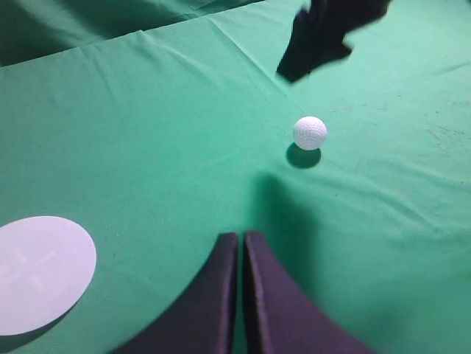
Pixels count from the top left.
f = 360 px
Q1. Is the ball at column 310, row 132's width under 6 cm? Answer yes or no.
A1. yes

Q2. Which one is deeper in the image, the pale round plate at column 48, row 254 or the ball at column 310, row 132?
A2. The ball, I'd say.

